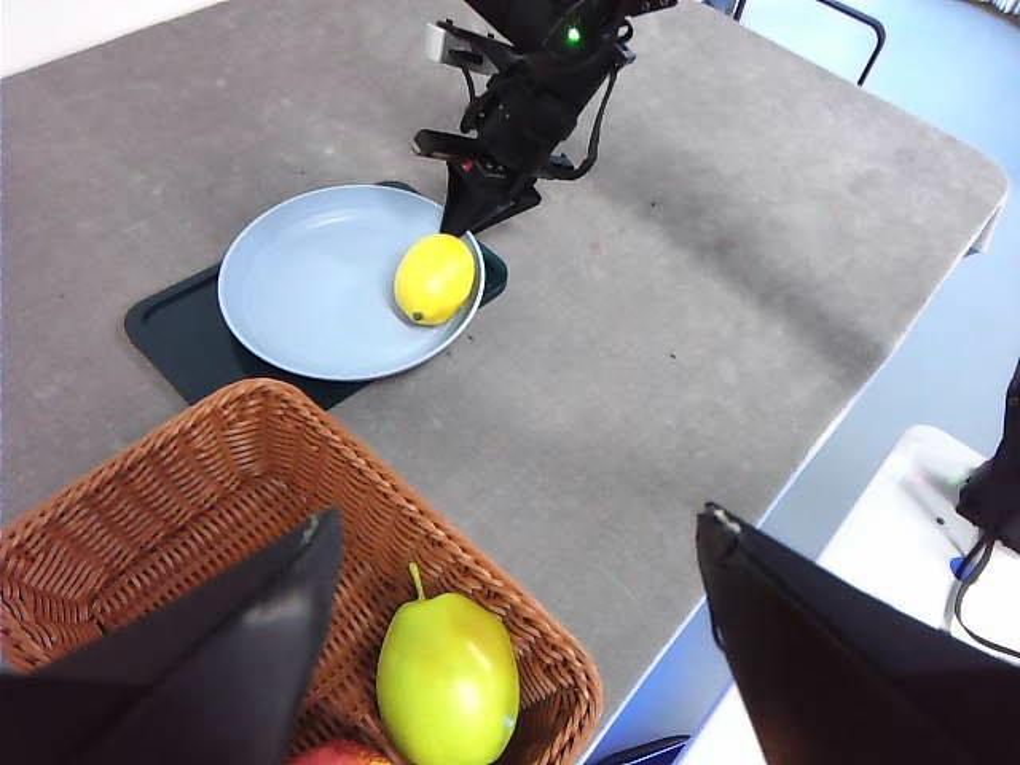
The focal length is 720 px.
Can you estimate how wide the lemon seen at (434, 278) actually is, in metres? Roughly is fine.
around 0.06 metres
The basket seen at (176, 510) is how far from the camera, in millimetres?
around 445 millimetres
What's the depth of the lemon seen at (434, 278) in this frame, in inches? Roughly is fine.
around 21 inches
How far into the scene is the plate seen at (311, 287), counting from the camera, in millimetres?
around 588 millimetres
